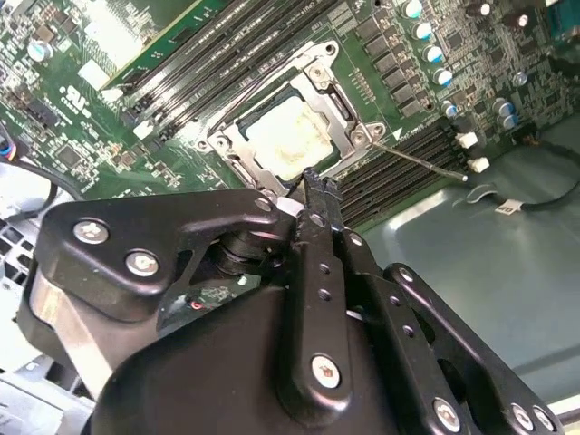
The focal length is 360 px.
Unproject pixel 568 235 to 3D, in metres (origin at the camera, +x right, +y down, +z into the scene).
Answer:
(0.136, 0.009, 0.173)

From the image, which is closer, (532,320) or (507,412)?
(507,412)

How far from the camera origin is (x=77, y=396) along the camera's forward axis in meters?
0.239

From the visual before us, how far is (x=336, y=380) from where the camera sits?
0.062m

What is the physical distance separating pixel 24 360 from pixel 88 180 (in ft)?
0.371

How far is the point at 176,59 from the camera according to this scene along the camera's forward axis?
19.3 cm

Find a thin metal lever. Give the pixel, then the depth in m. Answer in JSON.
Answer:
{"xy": [423, 163], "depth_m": 0.231}

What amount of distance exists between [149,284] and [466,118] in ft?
0.645

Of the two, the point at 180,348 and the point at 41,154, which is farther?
the point at 41,154

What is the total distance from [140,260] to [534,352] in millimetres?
159

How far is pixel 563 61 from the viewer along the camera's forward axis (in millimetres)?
192

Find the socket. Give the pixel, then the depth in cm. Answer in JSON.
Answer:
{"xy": [268, 101], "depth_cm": 20.7}

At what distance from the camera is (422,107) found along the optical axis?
214 mm

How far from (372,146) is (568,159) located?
0.107 metres

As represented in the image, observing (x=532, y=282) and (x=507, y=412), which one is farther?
(x=532, y=282)

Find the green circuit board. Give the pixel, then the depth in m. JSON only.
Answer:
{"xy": [82, 100], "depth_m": 0.208}

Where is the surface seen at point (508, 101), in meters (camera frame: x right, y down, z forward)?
(0.132, -0.068, 0.213)

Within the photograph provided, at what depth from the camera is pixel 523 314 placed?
0.160 m

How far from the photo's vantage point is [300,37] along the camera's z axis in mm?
192

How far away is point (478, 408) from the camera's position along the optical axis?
0.275ft
